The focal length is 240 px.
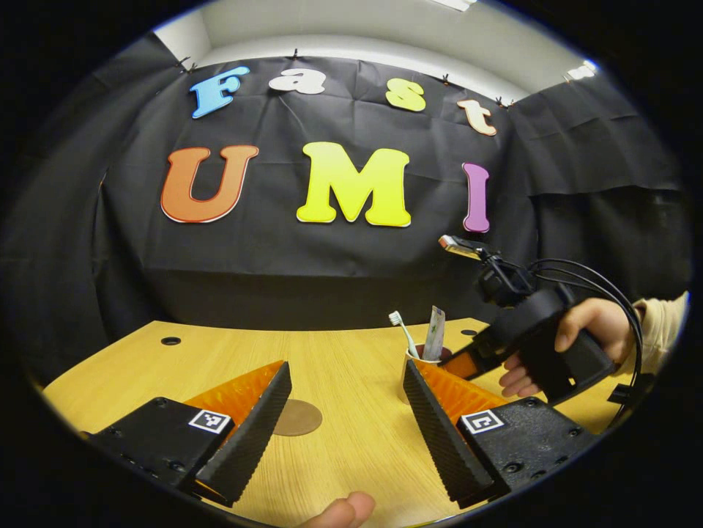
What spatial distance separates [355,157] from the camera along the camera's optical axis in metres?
0.654

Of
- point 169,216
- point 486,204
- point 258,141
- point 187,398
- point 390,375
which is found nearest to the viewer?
point 187,398

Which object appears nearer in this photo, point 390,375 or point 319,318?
point 390,375

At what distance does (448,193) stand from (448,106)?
52.6 cm

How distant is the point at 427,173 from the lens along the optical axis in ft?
2.327

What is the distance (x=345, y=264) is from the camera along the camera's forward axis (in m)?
0.640

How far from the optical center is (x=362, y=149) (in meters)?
0.660

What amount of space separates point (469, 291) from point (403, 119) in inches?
30.02

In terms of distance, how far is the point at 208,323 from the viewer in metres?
0.529

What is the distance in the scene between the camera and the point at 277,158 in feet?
1.942

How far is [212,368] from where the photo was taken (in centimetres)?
33.1

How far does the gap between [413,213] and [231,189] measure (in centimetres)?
54.4

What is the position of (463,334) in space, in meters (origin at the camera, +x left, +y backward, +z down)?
(-0.331, -0.608, 0.236)

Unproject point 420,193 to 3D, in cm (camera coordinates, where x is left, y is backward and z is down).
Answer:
(-22.3, -70.5, -25.8)

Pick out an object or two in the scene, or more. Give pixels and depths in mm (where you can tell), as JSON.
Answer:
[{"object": "coaster", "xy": [296, 416], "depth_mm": 240}, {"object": "cup", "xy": [423, 358]}]

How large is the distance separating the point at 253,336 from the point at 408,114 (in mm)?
1001

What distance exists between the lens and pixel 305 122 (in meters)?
0.614

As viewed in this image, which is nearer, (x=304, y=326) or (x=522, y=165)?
(x=304, y=326)
